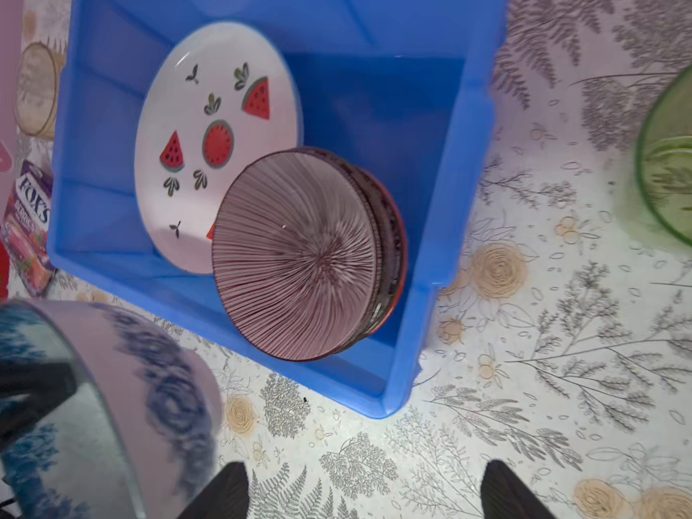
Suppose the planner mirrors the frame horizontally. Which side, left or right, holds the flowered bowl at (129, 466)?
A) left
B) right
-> B) right
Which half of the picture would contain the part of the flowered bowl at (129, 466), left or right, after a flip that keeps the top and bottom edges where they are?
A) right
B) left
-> A) right
